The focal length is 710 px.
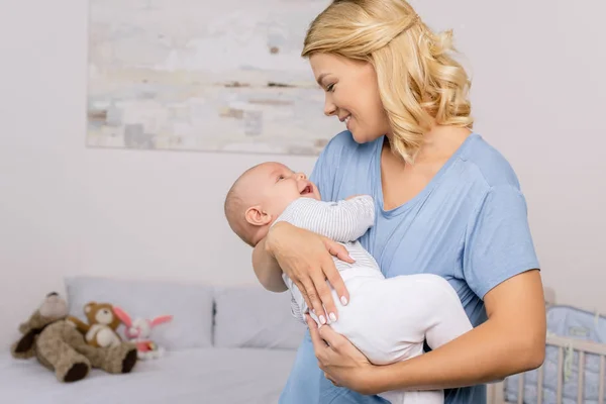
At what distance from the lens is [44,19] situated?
3.59 metres

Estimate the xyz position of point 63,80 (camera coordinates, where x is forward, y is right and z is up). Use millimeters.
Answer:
(3621, -1227, 623)

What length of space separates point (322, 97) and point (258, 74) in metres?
0.35

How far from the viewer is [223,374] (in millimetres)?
3045

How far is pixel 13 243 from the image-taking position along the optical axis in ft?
11.8

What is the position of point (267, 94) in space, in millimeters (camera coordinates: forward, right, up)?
(3637, -184, 553)

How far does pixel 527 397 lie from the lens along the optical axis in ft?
9.14

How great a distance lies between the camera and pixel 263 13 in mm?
3615

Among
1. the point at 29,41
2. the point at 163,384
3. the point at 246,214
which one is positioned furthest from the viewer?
the point at 29,41

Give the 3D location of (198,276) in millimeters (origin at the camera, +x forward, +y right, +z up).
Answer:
(3660, -541, -384)

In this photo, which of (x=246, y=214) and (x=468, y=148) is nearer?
(x=468, y=148)

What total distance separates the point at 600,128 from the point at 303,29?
59.5 inches

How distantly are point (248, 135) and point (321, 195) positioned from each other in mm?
2136

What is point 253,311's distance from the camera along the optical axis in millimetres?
3475

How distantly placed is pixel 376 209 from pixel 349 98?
0.73ft

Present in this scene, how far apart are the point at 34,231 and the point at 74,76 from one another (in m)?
0.82

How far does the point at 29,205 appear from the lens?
11.8 feet

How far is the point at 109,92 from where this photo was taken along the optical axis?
3.64 metres

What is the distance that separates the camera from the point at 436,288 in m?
1.19

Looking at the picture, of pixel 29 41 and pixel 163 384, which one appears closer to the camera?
pixel 163 384

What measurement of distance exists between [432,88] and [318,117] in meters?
2.33

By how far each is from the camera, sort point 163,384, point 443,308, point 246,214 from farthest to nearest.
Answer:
point 163,384
point 246,214
point 443,308

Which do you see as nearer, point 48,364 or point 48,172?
point 48,364
